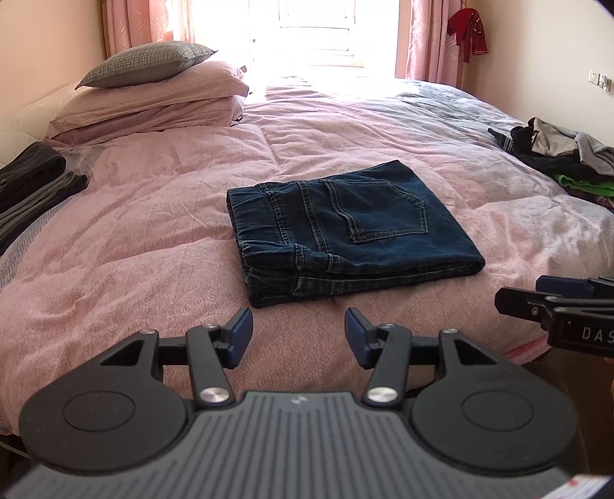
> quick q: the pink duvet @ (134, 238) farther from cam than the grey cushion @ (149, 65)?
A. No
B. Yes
A
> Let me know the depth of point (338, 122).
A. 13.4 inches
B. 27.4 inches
B
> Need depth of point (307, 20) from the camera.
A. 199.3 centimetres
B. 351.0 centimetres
A
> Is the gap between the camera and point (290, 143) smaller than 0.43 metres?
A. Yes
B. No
B
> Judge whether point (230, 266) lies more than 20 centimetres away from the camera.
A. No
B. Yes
B
